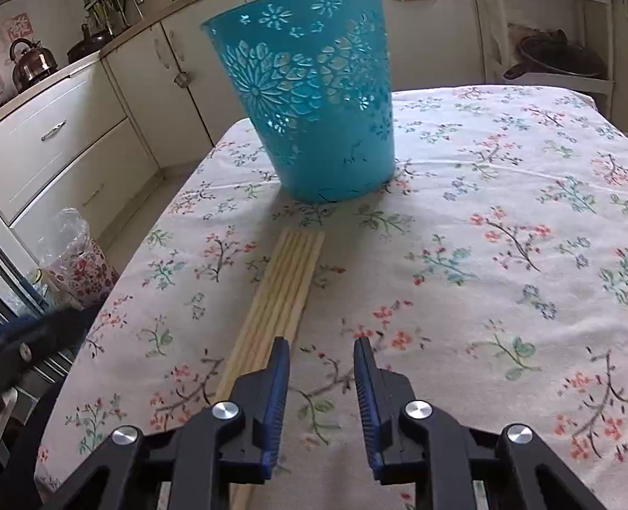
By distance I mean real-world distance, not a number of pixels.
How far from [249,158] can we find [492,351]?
1.031 ft

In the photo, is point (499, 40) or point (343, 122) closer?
point (343, 122)

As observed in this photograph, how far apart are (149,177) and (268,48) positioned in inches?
60.98

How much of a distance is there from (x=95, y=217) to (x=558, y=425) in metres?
1.50

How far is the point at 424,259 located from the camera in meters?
0.19

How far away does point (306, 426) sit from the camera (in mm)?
133

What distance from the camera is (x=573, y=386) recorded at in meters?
0.10

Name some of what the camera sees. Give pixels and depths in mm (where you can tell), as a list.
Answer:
- kettle [32,62]
- teal cut-out plastic bin [308,95]: 192 mm
- flowered tablecloth [566,240]: 164 mm

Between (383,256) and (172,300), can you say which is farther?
(172,300)

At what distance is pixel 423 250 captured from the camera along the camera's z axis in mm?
195

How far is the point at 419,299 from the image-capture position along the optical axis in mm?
169

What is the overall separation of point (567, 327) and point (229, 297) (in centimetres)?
19.8

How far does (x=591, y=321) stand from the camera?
0.403ft

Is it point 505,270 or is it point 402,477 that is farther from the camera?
point 505,270

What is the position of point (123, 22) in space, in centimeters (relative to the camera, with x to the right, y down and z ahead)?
(-105.1, -129.0, 126.3)

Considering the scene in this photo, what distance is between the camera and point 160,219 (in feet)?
1.03

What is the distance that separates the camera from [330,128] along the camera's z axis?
0.21m

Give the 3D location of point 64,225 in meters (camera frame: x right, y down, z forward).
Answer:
(-0.783, -0.099, 0.824)
